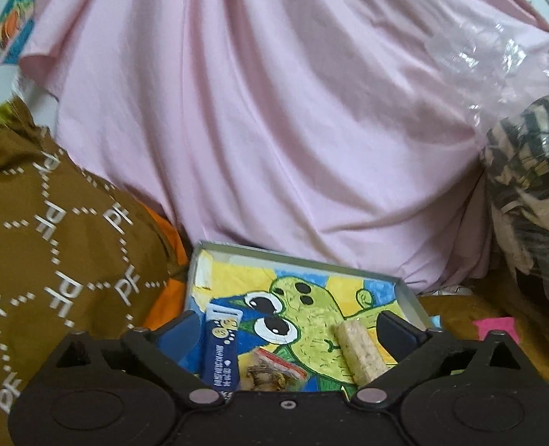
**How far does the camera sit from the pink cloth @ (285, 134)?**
~40.0cm.

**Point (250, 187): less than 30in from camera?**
Yes.

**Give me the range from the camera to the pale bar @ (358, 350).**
~29.9cm.

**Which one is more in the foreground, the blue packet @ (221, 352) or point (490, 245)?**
The blue packet @ (221, 352).

